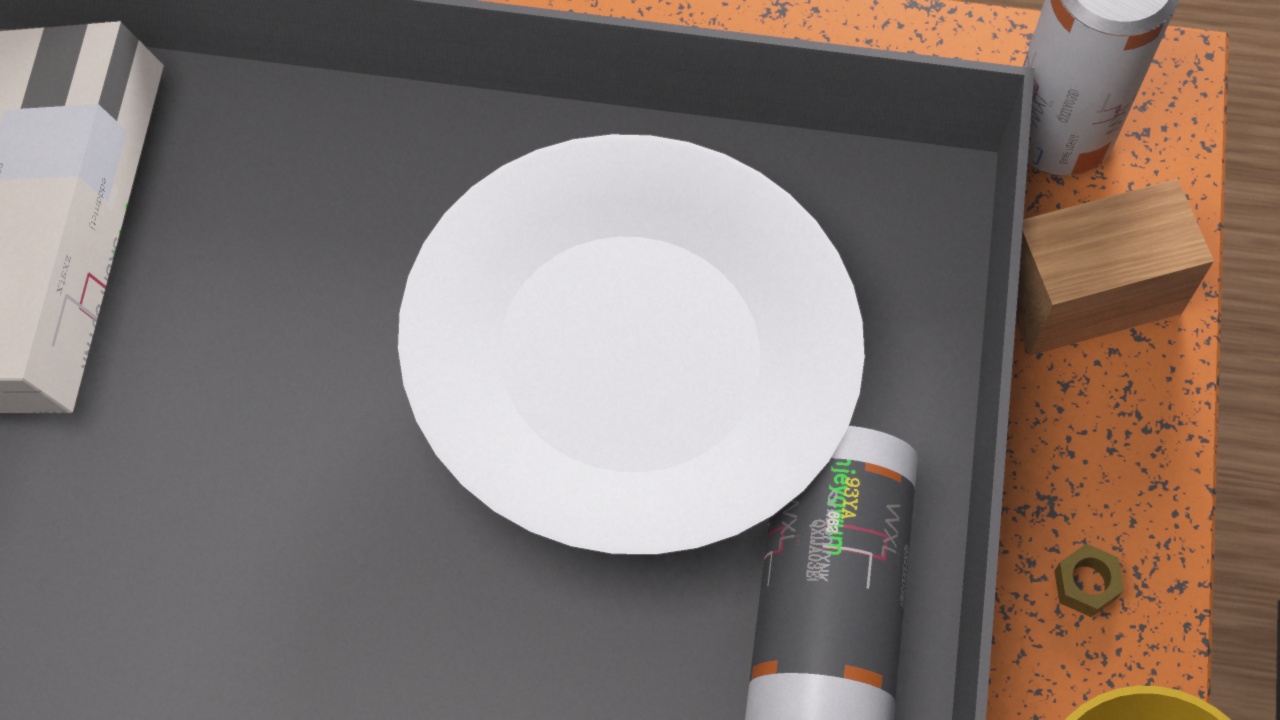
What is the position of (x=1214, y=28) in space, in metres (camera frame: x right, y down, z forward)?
(0.575, -0.332, 2.074)

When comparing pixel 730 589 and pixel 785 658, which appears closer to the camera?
pixel 785 658

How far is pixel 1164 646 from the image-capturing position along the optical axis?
898mm

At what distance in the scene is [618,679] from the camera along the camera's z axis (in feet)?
2.913

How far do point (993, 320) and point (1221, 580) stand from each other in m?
1.025

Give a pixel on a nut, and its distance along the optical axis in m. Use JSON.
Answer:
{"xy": [1097, 563], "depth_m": 0.903}

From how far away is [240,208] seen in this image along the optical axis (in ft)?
3.196

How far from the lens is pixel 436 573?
2.971 feet

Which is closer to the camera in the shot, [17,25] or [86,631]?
[86,631]

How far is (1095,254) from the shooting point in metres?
0.907

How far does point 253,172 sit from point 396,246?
80 millimetres

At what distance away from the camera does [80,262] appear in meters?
0.908

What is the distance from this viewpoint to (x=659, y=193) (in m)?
0.920

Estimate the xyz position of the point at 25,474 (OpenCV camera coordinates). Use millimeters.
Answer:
(-274, 51, 922)

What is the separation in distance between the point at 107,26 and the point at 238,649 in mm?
288

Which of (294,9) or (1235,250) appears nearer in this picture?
(294,9)

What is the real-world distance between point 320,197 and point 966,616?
357 millimetres

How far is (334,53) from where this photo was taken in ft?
3.243

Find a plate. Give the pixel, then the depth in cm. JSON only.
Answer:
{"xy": [631, 344], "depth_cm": 89.6}
